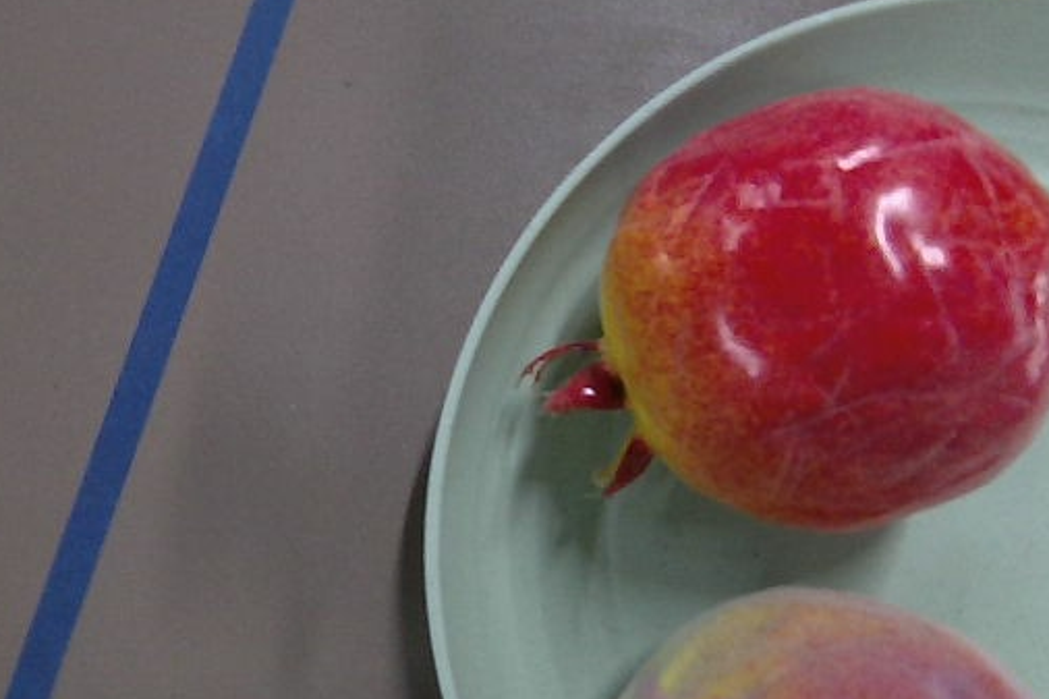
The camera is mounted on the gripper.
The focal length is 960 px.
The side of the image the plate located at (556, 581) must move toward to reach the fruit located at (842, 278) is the right.
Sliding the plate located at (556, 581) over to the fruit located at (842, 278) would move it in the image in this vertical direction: up.
